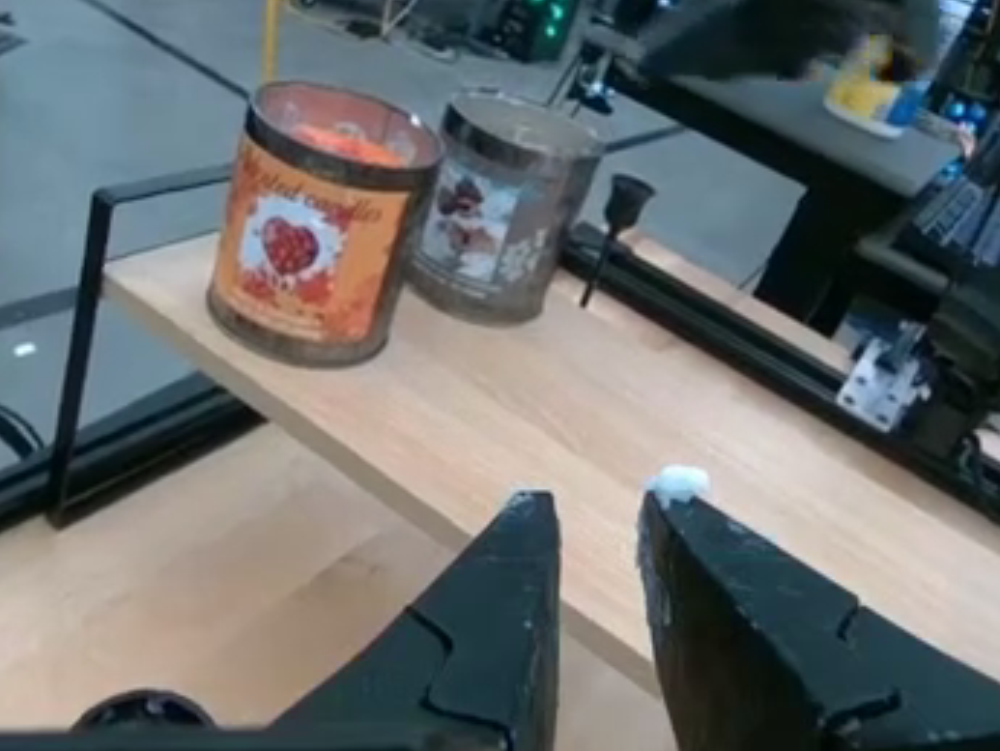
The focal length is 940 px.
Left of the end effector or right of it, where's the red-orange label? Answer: left
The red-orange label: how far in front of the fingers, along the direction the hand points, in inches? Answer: 9.4 in along the approach axis.
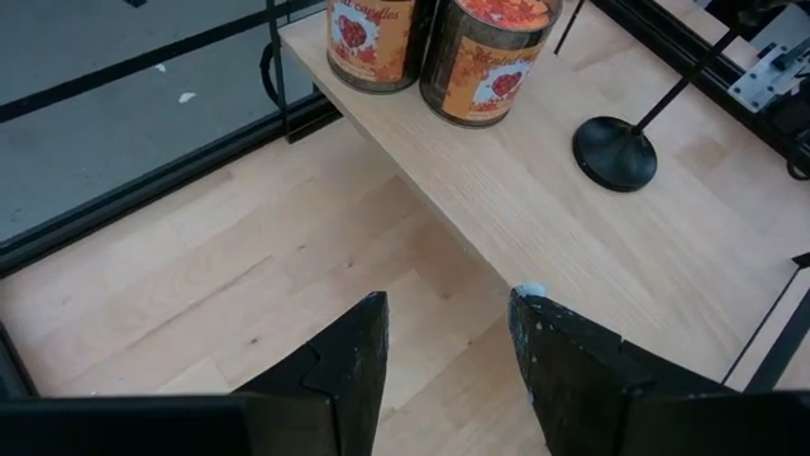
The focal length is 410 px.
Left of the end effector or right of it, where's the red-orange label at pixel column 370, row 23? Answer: left
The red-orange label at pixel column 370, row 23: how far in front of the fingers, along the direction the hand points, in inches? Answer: 7.6 in along the approach axis.
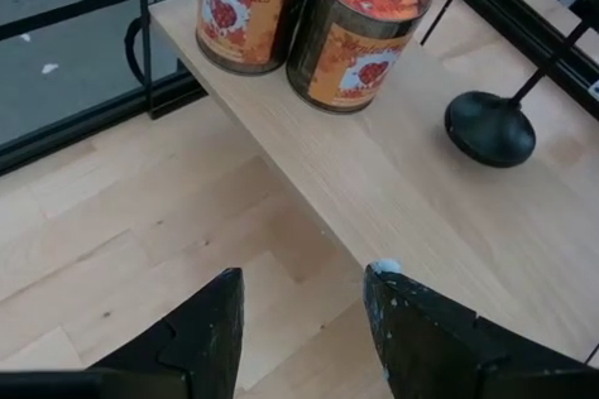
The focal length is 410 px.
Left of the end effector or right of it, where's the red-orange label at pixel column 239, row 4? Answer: left
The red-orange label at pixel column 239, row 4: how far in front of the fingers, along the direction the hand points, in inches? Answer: 7.7 in along the approach axis.
